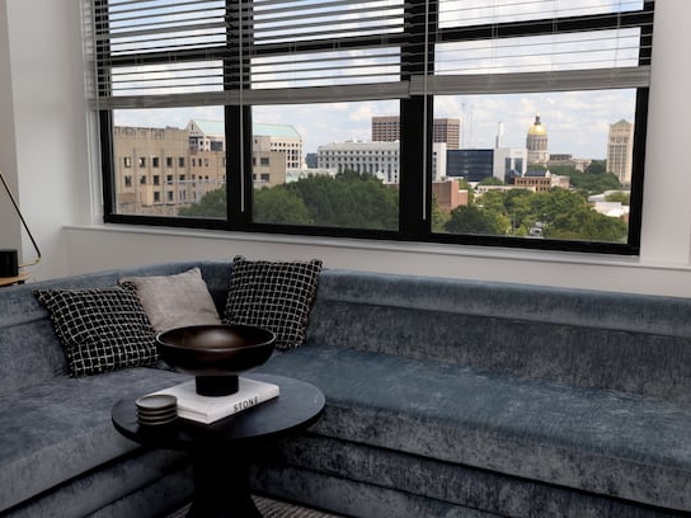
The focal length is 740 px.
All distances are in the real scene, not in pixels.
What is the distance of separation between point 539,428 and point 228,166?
96.4 inches

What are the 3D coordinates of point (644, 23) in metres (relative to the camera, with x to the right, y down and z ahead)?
(1.18, -0.93, 2.92)

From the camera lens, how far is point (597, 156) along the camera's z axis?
10.3 ft

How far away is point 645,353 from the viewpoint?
2.58 meters

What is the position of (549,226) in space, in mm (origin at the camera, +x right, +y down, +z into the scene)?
(897, -143, 3256)

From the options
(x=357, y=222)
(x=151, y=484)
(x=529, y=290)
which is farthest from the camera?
(x=357, y=222)

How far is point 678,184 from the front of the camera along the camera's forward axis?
2904mm

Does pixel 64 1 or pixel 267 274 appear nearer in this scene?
pixel 267 274

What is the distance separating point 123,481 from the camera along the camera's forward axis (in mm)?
2284

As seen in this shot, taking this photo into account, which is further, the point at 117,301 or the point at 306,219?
the point at 306,219

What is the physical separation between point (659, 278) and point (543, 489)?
1.15 m

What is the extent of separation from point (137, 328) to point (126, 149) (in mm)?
1943

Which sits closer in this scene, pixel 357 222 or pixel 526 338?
pixel 526 338

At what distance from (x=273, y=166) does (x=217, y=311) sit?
3.23ft

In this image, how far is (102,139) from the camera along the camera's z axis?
4.52 metres

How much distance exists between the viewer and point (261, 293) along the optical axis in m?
3.15

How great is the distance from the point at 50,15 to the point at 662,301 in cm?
369

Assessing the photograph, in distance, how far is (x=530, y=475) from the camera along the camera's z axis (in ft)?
7.09

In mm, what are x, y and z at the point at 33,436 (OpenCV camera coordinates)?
(-902, 512, 2110)

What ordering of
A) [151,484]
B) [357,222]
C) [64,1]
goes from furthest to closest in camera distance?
[64,1] → [357,222] → [151,484]

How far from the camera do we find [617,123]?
3.07 meters

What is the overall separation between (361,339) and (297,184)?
3.71ft

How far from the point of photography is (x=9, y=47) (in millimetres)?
4078
